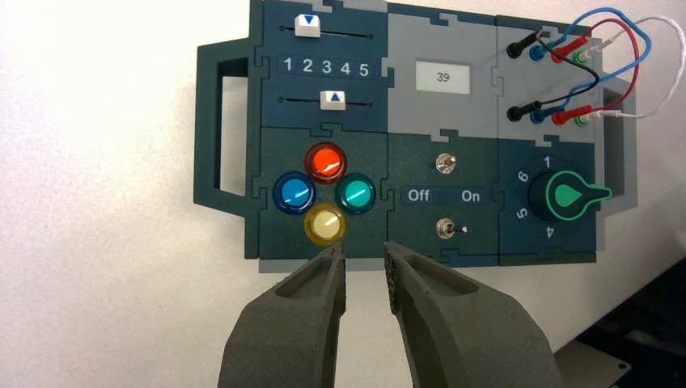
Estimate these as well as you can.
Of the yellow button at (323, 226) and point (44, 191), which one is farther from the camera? point (44, 191)
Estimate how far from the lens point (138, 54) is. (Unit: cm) 32.7
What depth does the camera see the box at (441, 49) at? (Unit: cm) 29.6
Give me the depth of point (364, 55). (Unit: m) 0.283
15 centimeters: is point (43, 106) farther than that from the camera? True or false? True
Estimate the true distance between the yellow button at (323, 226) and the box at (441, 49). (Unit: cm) 18.0
